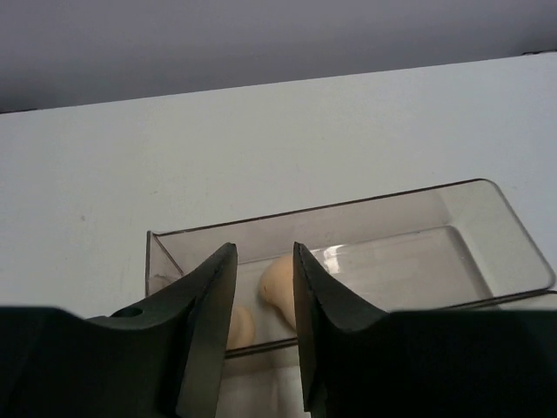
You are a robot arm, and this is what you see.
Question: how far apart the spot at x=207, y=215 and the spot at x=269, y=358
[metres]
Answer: I'd say 0.131 m.

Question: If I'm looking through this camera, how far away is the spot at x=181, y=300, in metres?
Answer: 0.085 m from the camera.

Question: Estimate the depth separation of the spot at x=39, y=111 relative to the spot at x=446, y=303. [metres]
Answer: Around 0.134 m, I think.

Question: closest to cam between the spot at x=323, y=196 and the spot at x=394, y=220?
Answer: The closer one is the spot at x=394, y=220.

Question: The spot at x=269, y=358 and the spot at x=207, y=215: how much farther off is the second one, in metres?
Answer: Just about 0.079 m.

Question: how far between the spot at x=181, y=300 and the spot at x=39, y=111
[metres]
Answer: Straight line: 0.402 m.

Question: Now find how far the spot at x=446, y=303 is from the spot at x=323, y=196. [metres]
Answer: Approximately 0.125 m.

